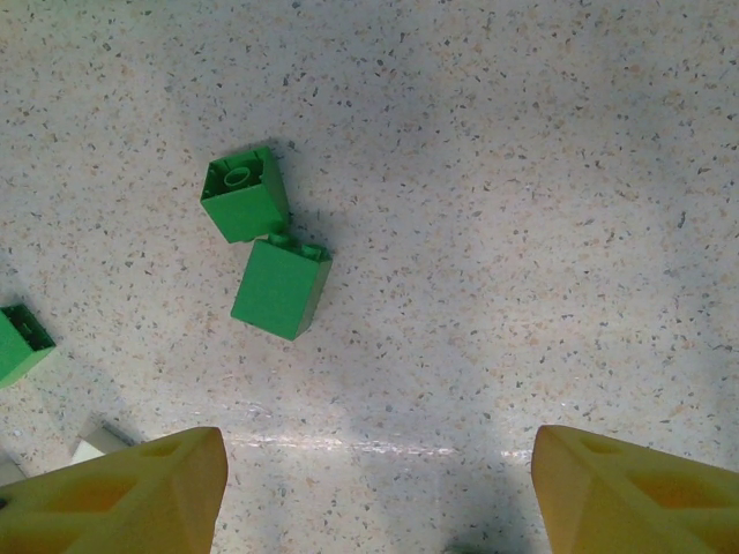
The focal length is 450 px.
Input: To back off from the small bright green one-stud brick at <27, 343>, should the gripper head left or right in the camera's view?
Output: Right
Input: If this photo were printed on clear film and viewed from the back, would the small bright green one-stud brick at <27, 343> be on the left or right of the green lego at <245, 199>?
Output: Right
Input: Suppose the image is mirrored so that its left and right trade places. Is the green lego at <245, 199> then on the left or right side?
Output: Right
